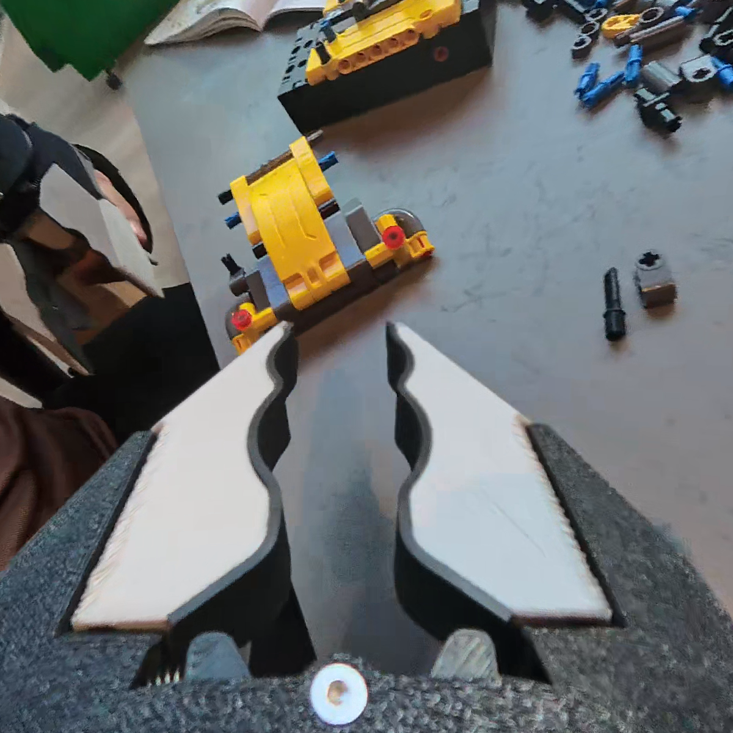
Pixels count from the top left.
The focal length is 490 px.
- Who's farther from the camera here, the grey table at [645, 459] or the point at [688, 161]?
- That would be the point at [688, 161].
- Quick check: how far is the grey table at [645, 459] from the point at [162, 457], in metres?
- Roughly 0.115 metres.
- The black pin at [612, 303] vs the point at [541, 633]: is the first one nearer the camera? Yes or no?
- No.
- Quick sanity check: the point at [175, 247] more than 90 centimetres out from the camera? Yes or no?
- Yes.
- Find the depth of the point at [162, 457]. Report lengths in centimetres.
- Estimated at 8.5 centimetres.
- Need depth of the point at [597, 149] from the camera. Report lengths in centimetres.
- Close to 18.1 centimetres.
